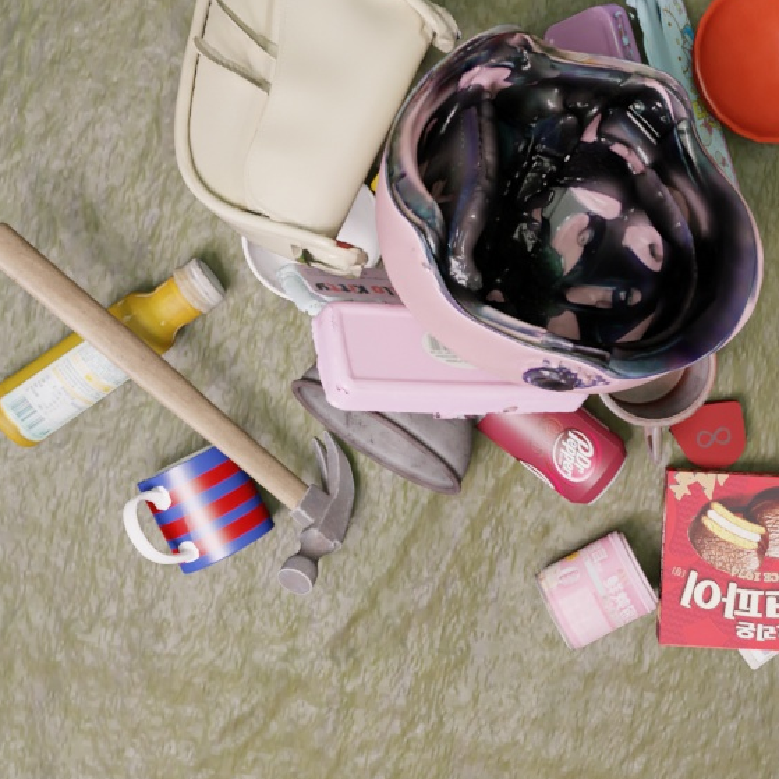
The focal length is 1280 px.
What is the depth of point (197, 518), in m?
0.904
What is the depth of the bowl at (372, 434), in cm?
94.0
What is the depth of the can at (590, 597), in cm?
98.4
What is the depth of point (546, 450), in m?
0.946
